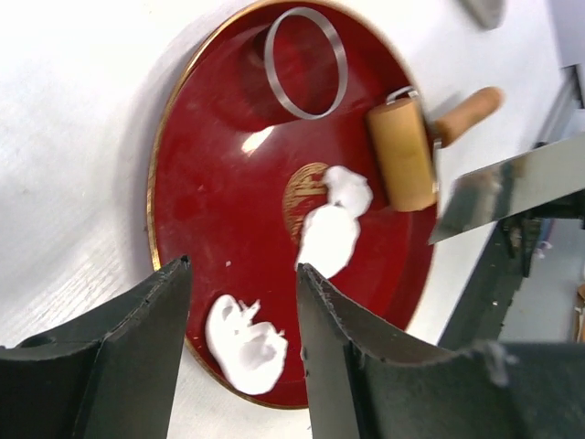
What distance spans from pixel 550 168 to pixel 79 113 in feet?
0.867

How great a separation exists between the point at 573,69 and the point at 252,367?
2.683ft

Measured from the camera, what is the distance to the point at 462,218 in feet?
0.819

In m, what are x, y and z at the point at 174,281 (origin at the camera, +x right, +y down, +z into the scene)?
(-0.036, 0.019, 0.119)

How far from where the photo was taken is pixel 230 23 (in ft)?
0.796

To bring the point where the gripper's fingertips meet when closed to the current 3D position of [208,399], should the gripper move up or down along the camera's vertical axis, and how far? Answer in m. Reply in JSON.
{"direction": "down", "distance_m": 0.105}

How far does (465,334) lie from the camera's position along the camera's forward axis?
52.1 cm

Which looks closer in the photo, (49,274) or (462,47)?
(49,274)

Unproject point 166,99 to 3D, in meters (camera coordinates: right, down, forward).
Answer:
(-0.077, -0.074, 0.236)

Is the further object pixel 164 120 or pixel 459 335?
pixel 459 335

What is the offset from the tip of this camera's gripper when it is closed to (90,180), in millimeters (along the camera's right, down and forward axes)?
(-92, -40, 59)

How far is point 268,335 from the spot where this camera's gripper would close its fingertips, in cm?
13.8

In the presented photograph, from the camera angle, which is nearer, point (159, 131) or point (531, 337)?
point (159, 131)

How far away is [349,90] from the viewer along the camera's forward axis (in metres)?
0.344

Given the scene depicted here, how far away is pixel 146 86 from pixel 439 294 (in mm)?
392

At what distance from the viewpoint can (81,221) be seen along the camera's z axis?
0.674 ft

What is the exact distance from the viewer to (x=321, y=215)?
319mm

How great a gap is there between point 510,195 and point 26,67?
272mm

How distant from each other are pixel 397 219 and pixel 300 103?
16.6cm

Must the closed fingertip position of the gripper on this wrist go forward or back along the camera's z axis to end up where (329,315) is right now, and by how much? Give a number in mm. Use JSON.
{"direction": "back", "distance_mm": 56}

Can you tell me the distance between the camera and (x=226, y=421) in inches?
10.91

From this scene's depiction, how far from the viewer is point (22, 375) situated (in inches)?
1.67

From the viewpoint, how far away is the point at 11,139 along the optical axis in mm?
181

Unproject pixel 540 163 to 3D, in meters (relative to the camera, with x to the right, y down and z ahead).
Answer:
(0.139, -0.032, 0.235)

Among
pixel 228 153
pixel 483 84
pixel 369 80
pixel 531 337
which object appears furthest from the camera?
pixel 531 337

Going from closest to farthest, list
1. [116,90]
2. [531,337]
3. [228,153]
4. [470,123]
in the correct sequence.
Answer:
[116,90]
[228,153]
[470,123]
[531,337]

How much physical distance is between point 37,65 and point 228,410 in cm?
24.8
